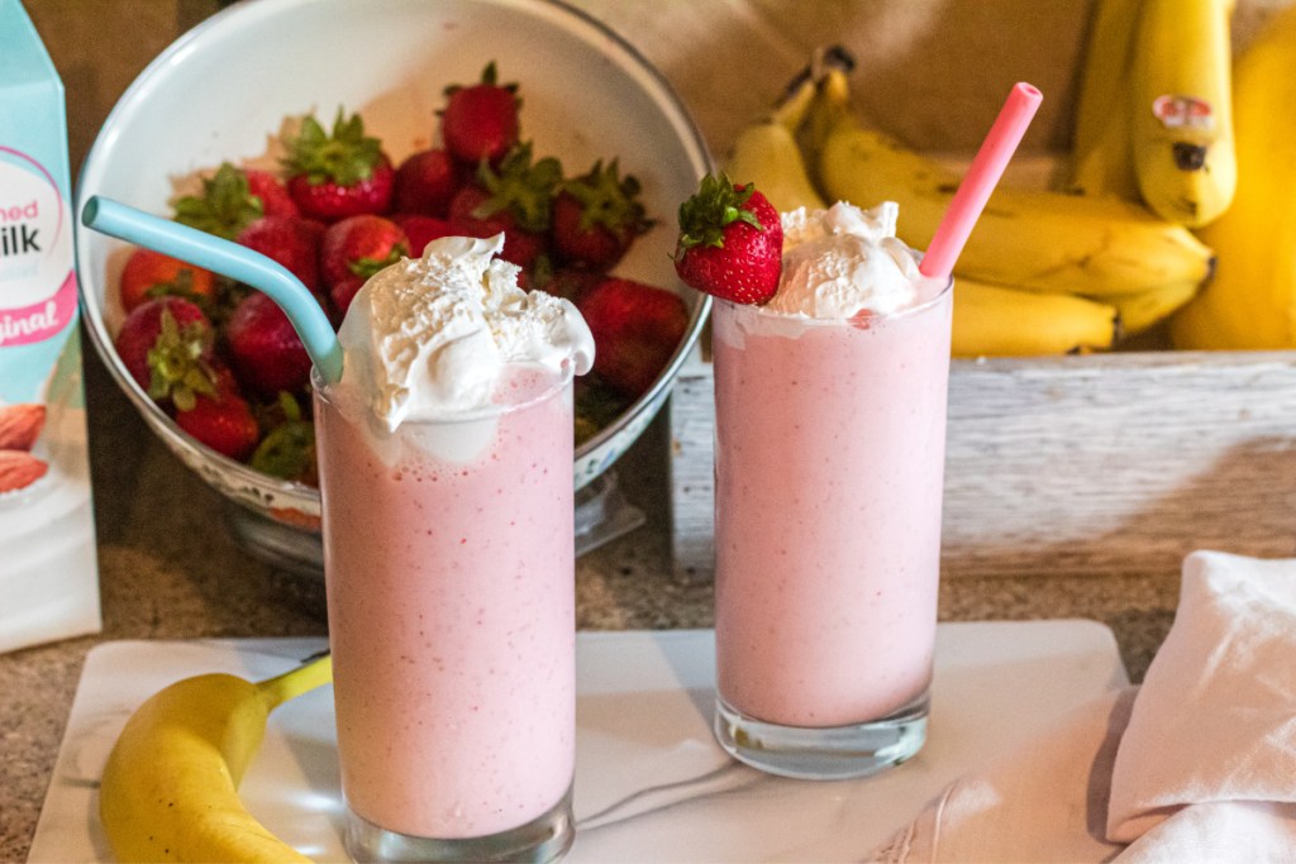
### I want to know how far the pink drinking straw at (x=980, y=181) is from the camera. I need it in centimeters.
About 66.5 centimetres.

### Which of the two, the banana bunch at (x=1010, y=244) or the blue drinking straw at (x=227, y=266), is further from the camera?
The banana bunch lies farther out.

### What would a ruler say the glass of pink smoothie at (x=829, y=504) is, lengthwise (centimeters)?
I'd guess 17.4 centimetres.

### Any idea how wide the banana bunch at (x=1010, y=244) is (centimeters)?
Somewhere near 12.1 centimetres.

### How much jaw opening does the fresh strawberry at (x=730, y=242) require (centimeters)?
Around 3.2 centimetres across.

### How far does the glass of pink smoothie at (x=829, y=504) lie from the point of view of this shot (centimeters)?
That's 70.4 centimetres.

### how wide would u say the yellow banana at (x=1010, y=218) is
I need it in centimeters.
About 3.7 centimetres.

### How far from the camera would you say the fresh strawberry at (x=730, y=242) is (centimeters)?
Roughly 66.0 centimetres from the viewpoint.

